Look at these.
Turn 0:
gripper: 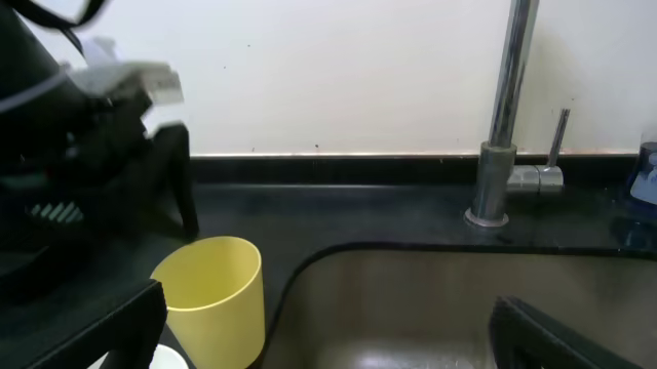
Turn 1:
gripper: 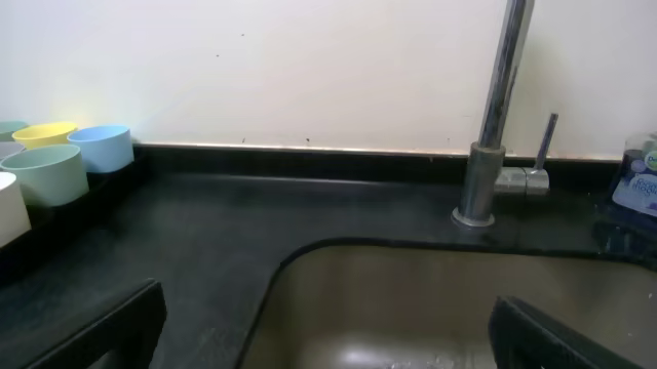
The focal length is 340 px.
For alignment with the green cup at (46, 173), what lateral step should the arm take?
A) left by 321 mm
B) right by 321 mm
A) left by 321 mm
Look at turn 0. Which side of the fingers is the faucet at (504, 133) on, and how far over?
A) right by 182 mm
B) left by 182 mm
A) right by 182 mm
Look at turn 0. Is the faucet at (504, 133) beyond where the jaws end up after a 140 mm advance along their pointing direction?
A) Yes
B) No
A) Yes
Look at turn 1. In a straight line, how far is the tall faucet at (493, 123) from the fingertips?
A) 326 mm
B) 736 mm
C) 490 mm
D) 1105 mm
A) 326 mm
